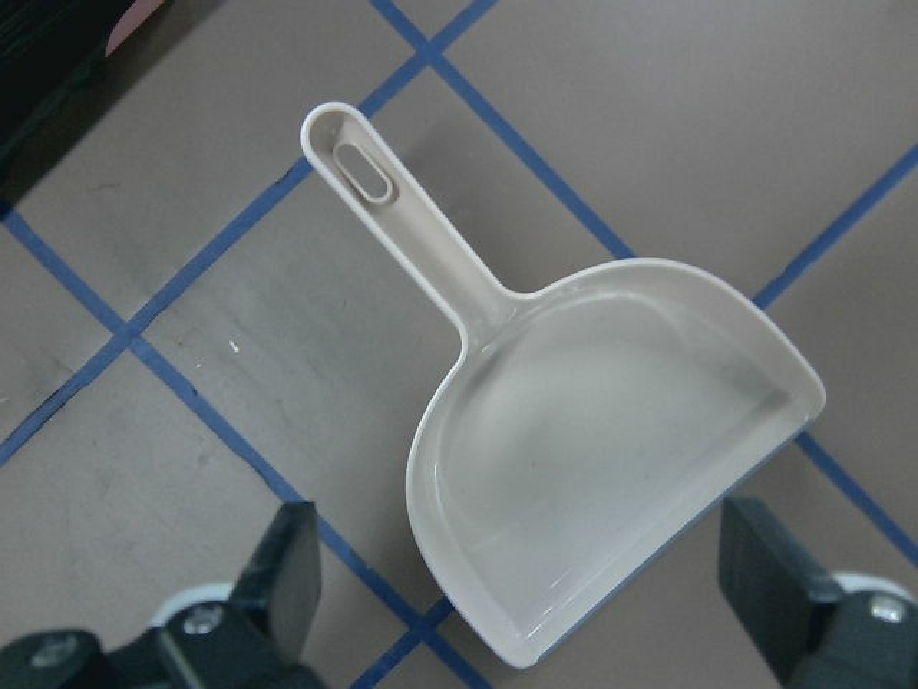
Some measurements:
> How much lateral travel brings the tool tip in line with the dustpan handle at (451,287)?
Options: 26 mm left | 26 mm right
26 mm left
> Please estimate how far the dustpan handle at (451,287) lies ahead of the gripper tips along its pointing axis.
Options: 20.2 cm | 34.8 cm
20.2 cm
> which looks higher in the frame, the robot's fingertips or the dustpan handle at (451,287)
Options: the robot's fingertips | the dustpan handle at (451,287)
the dustpan handle at (451,287)
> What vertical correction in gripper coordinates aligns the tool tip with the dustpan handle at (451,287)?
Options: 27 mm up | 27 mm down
27 mm up
